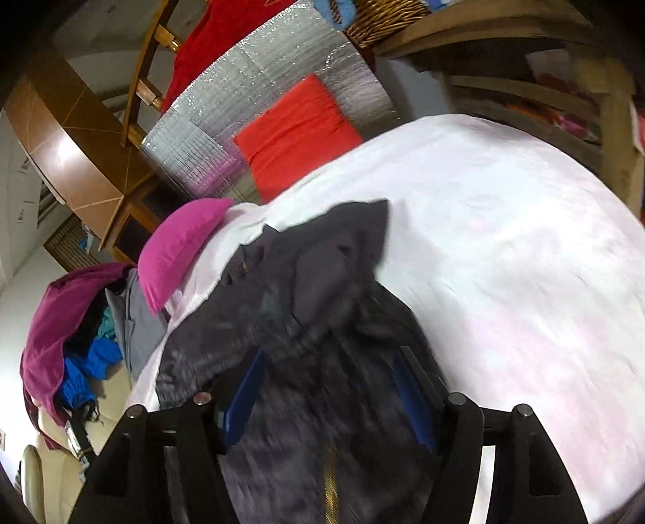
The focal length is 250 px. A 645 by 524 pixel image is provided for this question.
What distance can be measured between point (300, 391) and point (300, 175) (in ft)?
2.176

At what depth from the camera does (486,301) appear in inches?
7.22

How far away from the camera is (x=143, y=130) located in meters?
0.793

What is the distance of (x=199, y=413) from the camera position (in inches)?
2.56

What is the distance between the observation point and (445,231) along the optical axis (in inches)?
10.38

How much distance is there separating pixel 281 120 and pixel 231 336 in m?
0.764

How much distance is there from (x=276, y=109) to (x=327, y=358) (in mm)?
872

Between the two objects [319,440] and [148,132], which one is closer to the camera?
[319,440]

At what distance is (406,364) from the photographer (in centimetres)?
9.5

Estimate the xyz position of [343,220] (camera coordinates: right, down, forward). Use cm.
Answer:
(2.2, -8.4, 32.3)

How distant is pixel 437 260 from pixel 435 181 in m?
0.151

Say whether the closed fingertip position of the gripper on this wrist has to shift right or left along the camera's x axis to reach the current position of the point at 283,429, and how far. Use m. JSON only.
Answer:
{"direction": "left", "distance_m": 0.042}

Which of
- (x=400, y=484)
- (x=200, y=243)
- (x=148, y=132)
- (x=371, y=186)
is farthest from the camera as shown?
(x=148, y=132)

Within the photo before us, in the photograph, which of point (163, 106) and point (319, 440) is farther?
point (163, 106)

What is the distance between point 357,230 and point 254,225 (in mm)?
459

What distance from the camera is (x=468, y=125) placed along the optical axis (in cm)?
36.3

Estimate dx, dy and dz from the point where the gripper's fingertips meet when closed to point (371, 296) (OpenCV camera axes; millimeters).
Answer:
(38, -25, 83)

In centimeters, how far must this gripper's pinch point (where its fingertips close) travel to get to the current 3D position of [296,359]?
13.0

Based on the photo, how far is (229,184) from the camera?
0.985 meters

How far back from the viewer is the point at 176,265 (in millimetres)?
605

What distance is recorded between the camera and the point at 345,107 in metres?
0.761

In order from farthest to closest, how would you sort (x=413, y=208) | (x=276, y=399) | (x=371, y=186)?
(x=371, y=186) > (x=413, y=208) > (x=276, y=399)

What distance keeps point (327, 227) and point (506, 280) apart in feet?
0.781

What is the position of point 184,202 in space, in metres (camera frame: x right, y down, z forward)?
(-0.688, -0.394, 1.018)

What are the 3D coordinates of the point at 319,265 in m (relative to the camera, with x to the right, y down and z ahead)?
(-0.008, -0.021, 0.281)

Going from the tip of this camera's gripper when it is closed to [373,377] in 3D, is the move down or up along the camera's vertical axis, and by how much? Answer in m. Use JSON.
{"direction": "down", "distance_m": 0.038}
